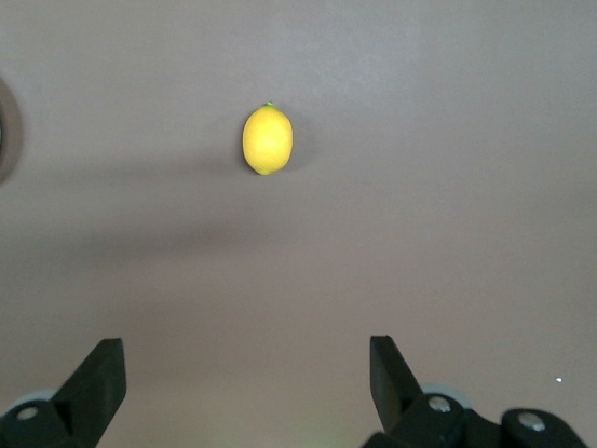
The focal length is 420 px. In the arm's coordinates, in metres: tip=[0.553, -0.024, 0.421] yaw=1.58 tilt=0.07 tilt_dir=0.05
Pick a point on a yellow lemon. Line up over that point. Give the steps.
Yellow lemon: pixel (268, 139)
Where the gripper would land: (264, 177)
Error right in the image ≈ 0.007 m
Error up in the image ≈ 0.055 m
Image right, in the arm's axes = (cos(yaw), sin(yaw)) = (cos(1.58), sin(1.58)) = (-0.009, 1.000)
Image up, in the arm's axes = (-sin(yaw), cos(yaw)) = (-1.000, -0.009)
Move = error right × image right + error up × image up = 0.007 × (-0.009, 1.000) + 0.055 × (-1.000, -0.009) = (-0.055, 0.007) m
Goal = tip + move = (0.553, -0.024) + (-0.055, 0.007) = (0.498, -0.017) m
Distance to move = √((-0.055)² + 0.007²) = 0.055 m
Lined up before the move (within 0.02 m)? 0.055 ≥ 0.02, so no
